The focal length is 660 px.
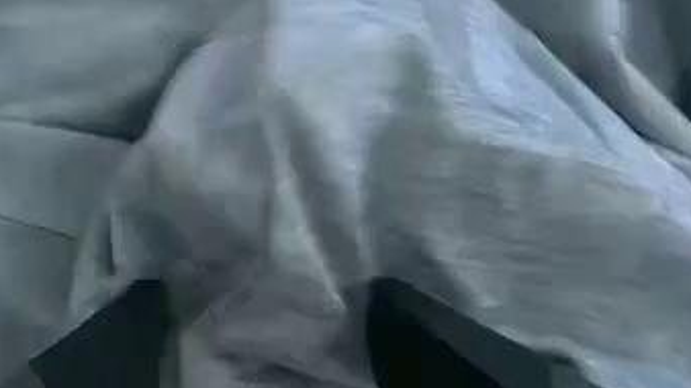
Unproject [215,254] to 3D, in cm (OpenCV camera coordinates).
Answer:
(-2.2, 1.0, 10.9)

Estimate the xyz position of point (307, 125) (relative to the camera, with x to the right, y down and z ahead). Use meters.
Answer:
(-0.006, -0.011, 0.106)

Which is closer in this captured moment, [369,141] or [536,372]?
[536,372]

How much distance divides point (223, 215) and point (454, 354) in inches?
1.70

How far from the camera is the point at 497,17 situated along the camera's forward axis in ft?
0.449

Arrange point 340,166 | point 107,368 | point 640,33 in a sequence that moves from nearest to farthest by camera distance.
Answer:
point 107,368
point 340,166
point 640,33

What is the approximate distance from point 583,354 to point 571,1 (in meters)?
0.074

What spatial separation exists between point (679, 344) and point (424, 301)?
56 mm

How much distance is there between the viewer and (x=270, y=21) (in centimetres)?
11.7

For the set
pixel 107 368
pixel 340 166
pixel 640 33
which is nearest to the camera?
pixel 107 368

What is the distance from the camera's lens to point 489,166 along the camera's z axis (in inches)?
4.42

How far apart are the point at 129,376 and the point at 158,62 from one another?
8.1cm

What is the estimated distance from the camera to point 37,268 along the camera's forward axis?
119 mm

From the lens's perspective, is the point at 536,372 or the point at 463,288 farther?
the point at 463,288

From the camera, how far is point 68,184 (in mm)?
125

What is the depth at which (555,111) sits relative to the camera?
4.95 inches

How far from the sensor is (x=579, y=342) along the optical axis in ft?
0.407

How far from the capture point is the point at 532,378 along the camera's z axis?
7.6cm

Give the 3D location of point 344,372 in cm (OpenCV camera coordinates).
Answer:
(-0.1, 2.9, 11.0)

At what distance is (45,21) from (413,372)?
0.107 m

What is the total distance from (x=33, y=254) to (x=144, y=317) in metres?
0.047

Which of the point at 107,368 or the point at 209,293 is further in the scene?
the point at 209,293

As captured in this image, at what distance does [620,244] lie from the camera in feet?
0.392
